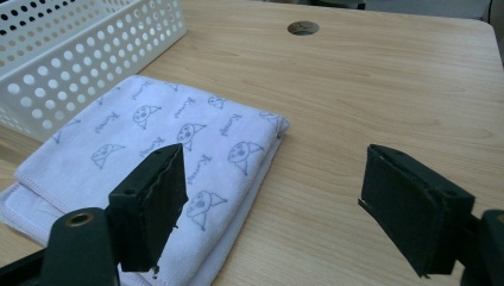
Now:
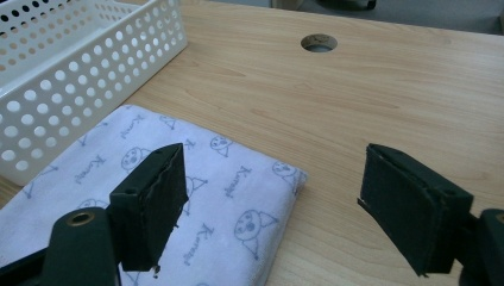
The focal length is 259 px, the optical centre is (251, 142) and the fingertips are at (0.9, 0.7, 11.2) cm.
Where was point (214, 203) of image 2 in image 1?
[211, 140]
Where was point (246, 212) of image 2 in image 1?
[238, 144]
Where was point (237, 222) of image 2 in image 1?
[230, 151]
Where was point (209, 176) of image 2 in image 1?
[208, 122]
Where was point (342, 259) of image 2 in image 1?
[318, 184]
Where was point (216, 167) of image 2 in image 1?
[214, 115]
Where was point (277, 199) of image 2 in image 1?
[263, 133]
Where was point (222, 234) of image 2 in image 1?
[219, 160]
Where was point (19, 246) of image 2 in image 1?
[51, 179]
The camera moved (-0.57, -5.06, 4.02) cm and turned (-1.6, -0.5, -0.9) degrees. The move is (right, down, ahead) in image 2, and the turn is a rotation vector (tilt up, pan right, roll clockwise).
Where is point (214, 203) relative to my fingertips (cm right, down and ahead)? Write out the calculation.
Match in image 1: (211, 140)
Lens distortion: small
Corrected for the turn = (211, 140) rotated by (1.6, 0.5, 0.9) degrees = (213, 132)
Shift in y = 132 - 203 = -71 px
Pixels from centre = 132 - 142 = -10 px
Depth = (focal length · move down - pixels from centre · move ahead) / shift = (259 · (-5.06) - (-10) · 4.02) / (-71) = (-1310.54 - (-40.2)) / (-71) = -1270.34 / (-71) = 17.9 cm
Right of the camera = (x - centre x) · depth / focal length = (214 - 251) · 17.9 / 259 = -2.6 cm
Down from the camera = (y - centre y) · depth / focal length = (203 - 142) · 17.9 / 259 = 4.2 cm
From the fingertips = (right, down, depth) - fingertips = (-2.6, 4.2, 17.9) - (0.9, 0.7, 11.2) = (-3.5, 3.5, 6.7) cm
Between the fingers? no
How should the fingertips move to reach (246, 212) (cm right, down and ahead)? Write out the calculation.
Match in image 1: (238, 144)
Lens distortion: small
Corrected for the turn = (238, 144) rotated by (1.6, 0.5, 0.9) degrees = (240, 137)
Shift in y = 137 - 212 = -75 px
Pixels from centre = 137 - 142 = -5 px
Depth = (focal length · move down - pixels from centre · move ahead) / shift = (259 · (-5.06) - (-5) · 4.02) / (-75) = (-1310.54 - (-20.1)) / (-75) = -1290.44 / (-75) = 17.2 cm
Right of the camera = (x - centre x) · depth / focal length = (246 - 251) · 17.2 / 259 = -0.3 cm
Down from the camera = (y - centre y) · depth / focal length = (212 - 142) · 17.2 / 259 = 4.6 cm
From the fingertips = (right, down, depth) - fingertips = (-0.3, 4.6, 17.2) - (0.9, 0.7, 11.2) = (-1.2, 3.9, 6.0) cm
Between the fingers? no
